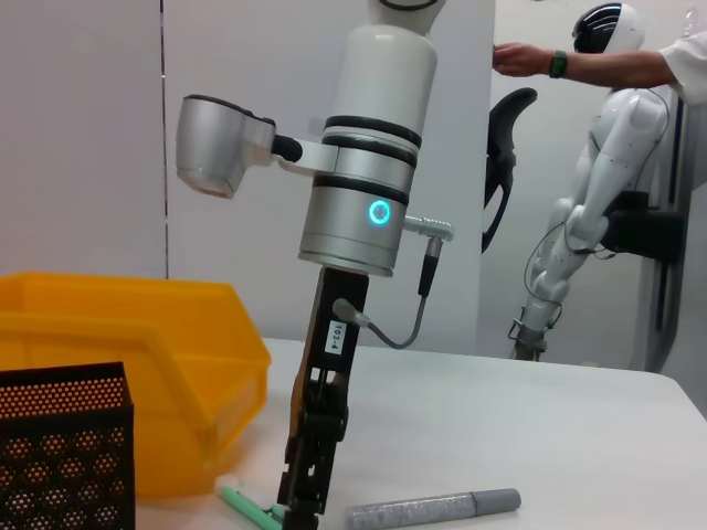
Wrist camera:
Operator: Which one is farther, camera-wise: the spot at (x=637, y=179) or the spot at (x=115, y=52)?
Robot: spot at (x=637, y=179)
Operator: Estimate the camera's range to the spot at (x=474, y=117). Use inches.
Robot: 31.5
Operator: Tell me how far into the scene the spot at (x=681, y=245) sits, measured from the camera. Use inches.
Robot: 71.0
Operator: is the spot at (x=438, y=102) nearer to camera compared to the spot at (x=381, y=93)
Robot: no
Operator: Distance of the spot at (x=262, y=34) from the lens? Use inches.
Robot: 31.9
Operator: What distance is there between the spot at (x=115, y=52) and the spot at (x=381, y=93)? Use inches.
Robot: 23.2
